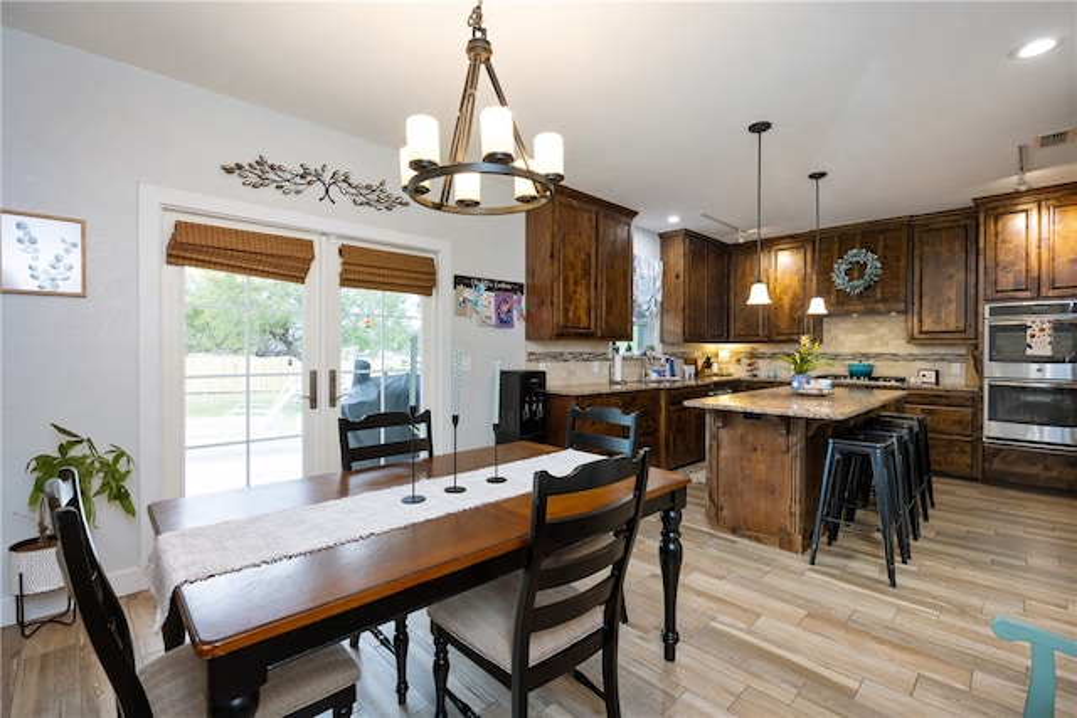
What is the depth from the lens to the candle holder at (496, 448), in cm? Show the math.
Edges: (497, 423), (496, 484)
True size parallel to the image plane ≈ 23.5 cm
Apparent size = √((497 − 496)² + (484 − 423)²) = 61 px
Focal length ≈ 500 px
Distance from the camera = focal length × true size ÷ apparent size = 500 × 23.5 ÷ 61 = 192.6 cm
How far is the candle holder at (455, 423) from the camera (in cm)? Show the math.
Edges: (455, 413), (455, 494)
True size parallel to the image plane ≈ 28.5 cm
Apparent size = 494 − 413 = 81 px
Distance from the camera = focal length × true size ÷ apparent size = 500 × 28.5 ÷ 81 = 175.9 cm
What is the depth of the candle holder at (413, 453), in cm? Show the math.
Edges: (414, 407), (405, 504)
True size parallel to the image plane ≈ 32.6 cm
Apparent size = √((414 − 405)² + (504 − 407)²) = 97 px
Distance from the camera = focal length × true size ÷ apparent size = 500 × 32.6 ÷ 97 = 168.0 cm
